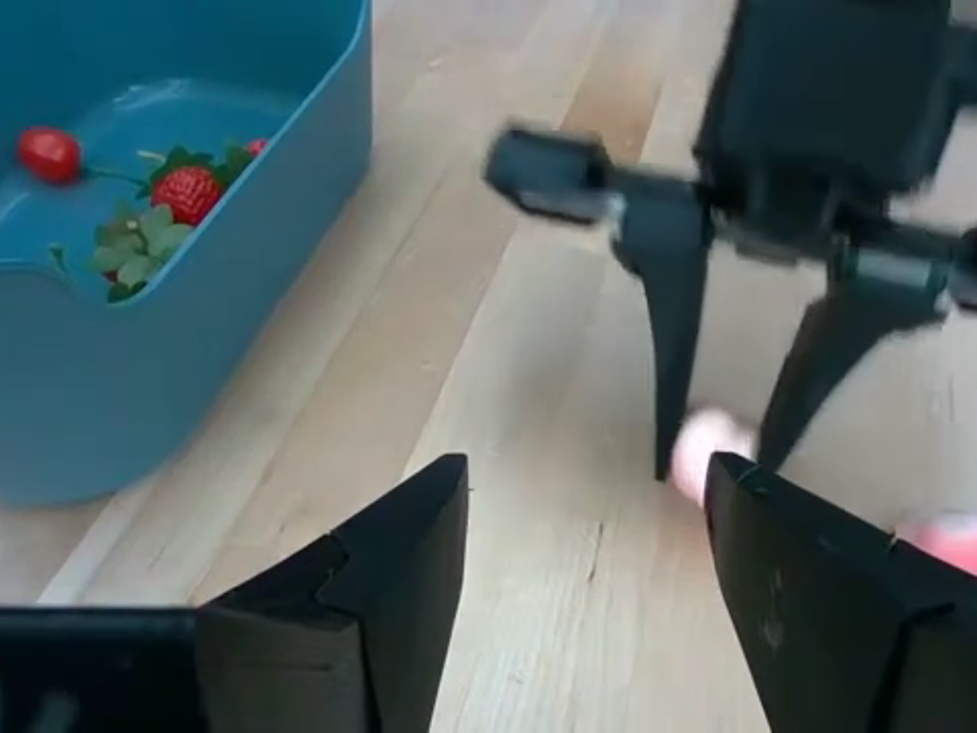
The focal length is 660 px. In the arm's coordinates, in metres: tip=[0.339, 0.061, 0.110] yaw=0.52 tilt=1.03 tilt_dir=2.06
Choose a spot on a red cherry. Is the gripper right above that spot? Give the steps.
Red cherry: pixel (45, 145)
Going straight down, the gripper lands at: (541, 677)
Error right in the image ≈ -0.235 m
Error up in the image ≈ 0.224 m
Image right, in the arm's axes = (cos(yaw), sin(yaw)) = (cos(0.52), sin(0.52)) = (0.868, 0.497)
Image up, in the arm's axes = (-sin(yaw), cos(yaw)) = (-0.497, 0.868)
Move = error right × image right + error up × image up = -0.235 × (0.868, 0.497) + 0.224 × (-0.497, 0.868) = (-0.315, 0.078) m
Goal = tip + move = (0.339, 0.061) + (-0.315, 0.078) = (0.024, 0.139) m
Length of the move = √((-0.315)² + 0.078²) = 0.325 m
Lined up (within 0.02 m)? 0.325 ≥ 0.02, so no
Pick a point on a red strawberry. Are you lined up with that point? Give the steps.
Red strawberry: pixel (186, 190)
Going straight down, the gripper lands at: (541, 677)
Error right in the image ≈ -0.153 m
Error up in the image ≈ 0.184 m
Image right, in the arm's axes = (cos(yaw), sin(yaw)) = (cos(0.52), sin(0.52)) = (0.868, 0.497)
Image up, in the arm's axes = (-sin(yaw), cos(yaw)) = (-0.497, 0.868)
Move = error right × image right + error up × image up = -0.153 × (0.868, 0.497) + 0.184 × (-0.497, 0.868) = (-0.224, 0.084) m
Goal = tip + move = (0.339, 0.061) + (-0.224, 0.084) = (0.115, 0.145) m
Length of the move = √((-0.224)² + 0.084²) = 0.239 m
Lined up (within 0.02 m)? 0.239 ≥ 0.02, so no
